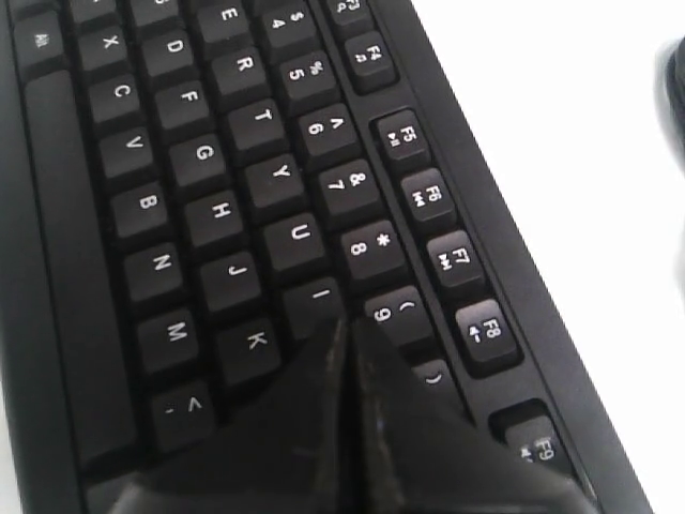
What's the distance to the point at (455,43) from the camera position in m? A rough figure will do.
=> 0.18 m
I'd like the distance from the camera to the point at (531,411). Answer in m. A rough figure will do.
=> 0.12 m
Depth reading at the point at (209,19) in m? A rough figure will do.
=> 0.17 m
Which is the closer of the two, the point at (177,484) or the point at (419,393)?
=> The point at (177,484)
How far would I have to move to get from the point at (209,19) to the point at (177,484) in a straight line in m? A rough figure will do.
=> 0.15 m
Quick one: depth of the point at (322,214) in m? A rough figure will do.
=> 0.14 m
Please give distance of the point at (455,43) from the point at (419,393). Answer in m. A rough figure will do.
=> 0.14 m
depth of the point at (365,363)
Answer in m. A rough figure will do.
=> 0.09 m
